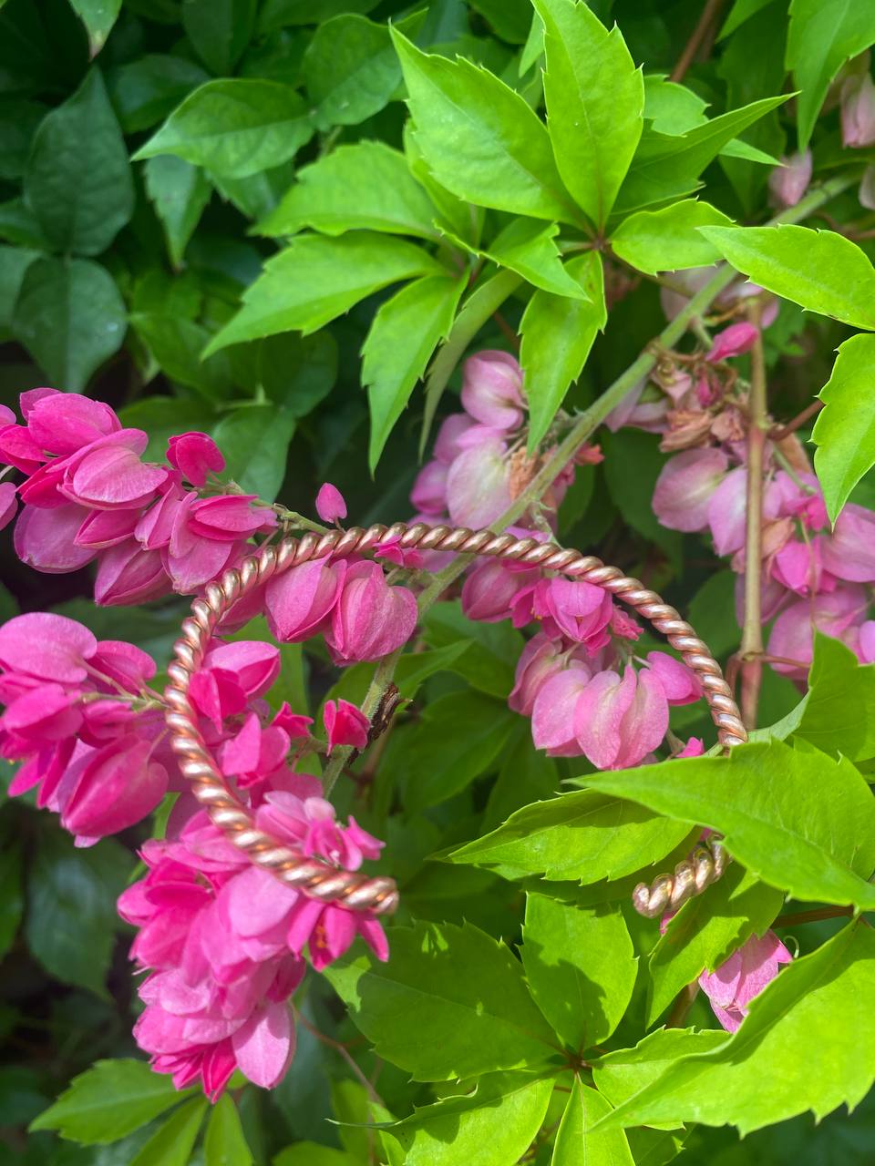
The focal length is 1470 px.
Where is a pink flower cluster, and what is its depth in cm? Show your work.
Position in the image: (236, 940)
Edge pixels: (175, 1085), (308, 777)
Span in the image = √((308 − 175)² + (1085 − 777)²) = 335 px
True span ≈ 3.2 cm
Depth = focal length × true span ÷ span in the image = 1470 × 3.2 ÷ 335 = 14.0 cm
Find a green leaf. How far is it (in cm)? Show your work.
Position in the image: (576, 840)
Edge pixels: (453, 852), (688, 831)
Span in the image = √((688 − 453)² + (852 − 831)²) = 236 px
True span ≈ 2.6 cm
Depth = focal length × true span ÷ span in the image = 1470 × 2.6 ÷ 236 = 16.2 cm
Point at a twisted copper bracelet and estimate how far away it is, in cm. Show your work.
Position in the image: (445, 541)
Edge pixels: (169, 704), (729, 690)
Span in the image = √((729 − 169)² + (704 − 690)²) = 560 px
True span ≈ 6.0 cm
Depth = focal length × true span ÷ span in the image = 1470 × 6.0 ÷ 560 = 15.8 cm
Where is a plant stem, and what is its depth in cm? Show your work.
Position in the image: (574, 441)
Edge pixels: (327, 795), (831, 179)
Span in the image = √((831 − 327)² + (795 − 179)²) = 796 px
True span ≈ 10.6 cm
Depth = focal length × true span ÷ span in the image = 1470 × 10.6 ÷ 796 = 19.6 cm
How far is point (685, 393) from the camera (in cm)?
21.1
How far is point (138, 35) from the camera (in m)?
0.239
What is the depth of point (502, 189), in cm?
18.9
